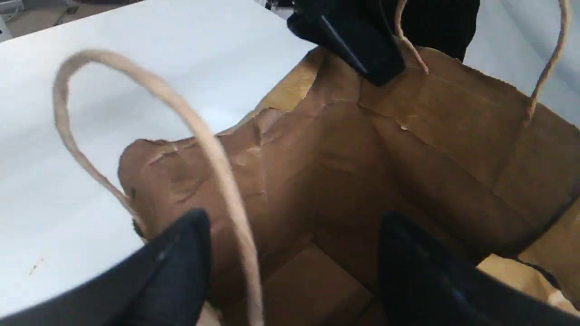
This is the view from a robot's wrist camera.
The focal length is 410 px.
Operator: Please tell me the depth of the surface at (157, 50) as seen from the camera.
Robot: 78.1 centimetres
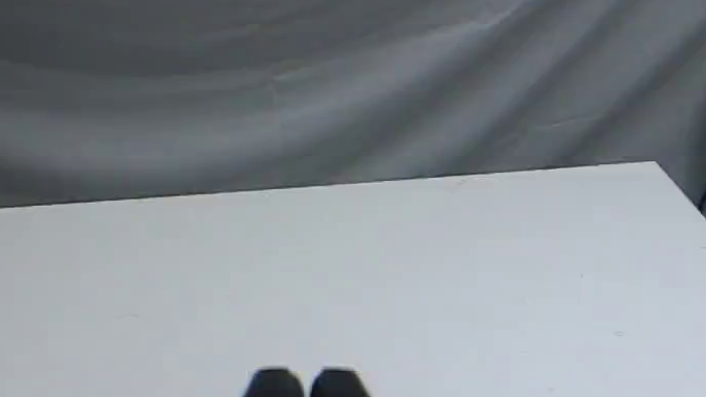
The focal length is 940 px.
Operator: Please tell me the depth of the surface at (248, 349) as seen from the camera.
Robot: 51.4 centimetres
